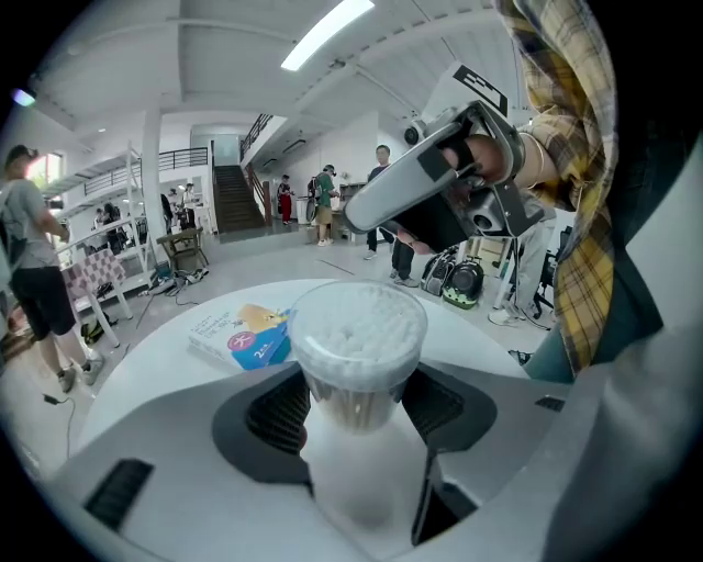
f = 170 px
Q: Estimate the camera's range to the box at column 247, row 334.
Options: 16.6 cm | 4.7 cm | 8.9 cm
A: 16.6 cm
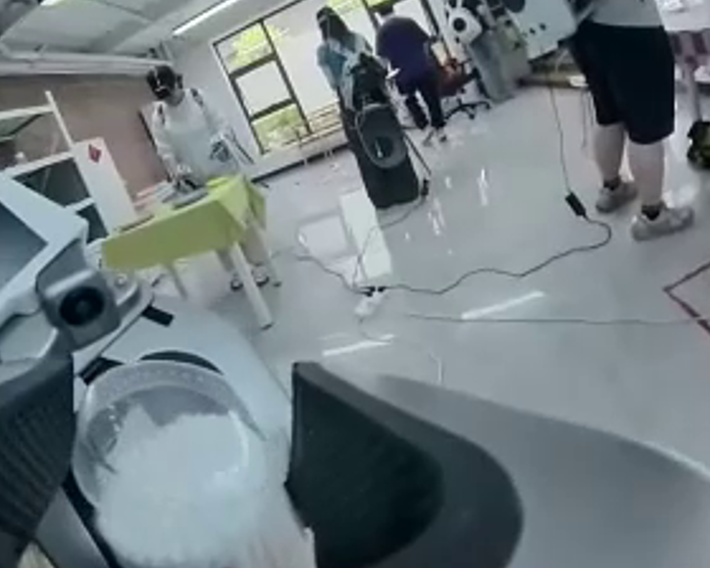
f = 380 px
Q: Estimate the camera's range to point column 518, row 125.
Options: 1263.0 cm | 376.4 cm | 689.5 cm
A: 376.4 cm
